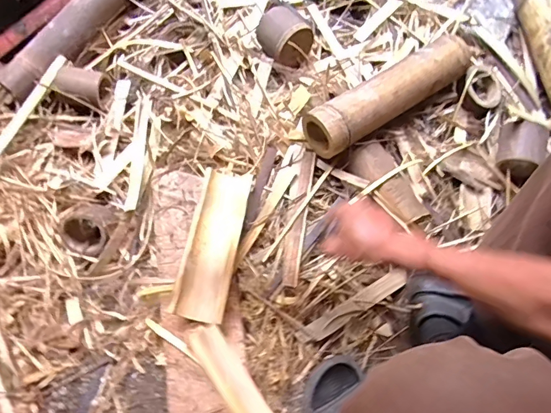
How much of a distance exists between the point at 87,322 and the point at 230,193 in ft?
1.03

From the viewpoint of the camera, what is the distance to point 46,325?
68.8 centimetres

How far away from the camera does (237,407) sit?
345 mm

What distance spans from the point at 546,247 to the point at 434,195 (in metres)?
0.30

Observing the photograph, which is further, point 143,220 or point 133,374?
point 143,220

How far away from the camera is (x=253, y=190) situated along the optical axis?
2.312 ft

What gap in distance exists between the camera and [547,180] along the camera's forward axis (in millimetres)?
420

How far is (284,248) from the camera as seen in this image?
671mm

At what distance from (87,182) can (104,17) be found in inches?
13.65

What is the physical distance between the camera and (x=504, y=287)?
38.9 centimetres

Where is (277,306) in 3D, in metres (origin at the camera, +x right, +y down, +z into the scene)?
(0.004, 0.152, 0.634)

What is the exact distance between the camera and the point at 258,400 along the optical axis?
350 millimetres

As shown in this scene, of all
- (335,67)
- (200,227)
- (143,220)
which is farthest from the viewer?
(335,67)

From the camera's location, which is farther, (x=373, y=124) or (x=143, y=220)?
(x=143, y=220)

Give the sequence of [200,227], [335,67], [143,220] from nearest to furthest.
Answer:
[200,227], [143,220], [335,67]

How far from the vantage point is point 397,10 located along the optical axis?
826mm

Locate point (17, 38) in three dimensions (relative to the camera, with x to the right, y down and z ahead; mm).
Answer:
(-511, -334, 910)

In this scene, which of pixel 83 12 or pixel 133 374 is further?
pixel 83 12

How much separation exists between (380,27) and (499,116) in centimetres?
28.8

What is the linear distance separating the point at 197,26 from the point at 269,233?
0.45 m

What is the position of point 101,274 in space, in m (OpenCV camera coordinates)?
(-0.286, 0.114, 0.716)

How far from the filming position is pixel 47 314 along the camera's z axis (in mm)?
698
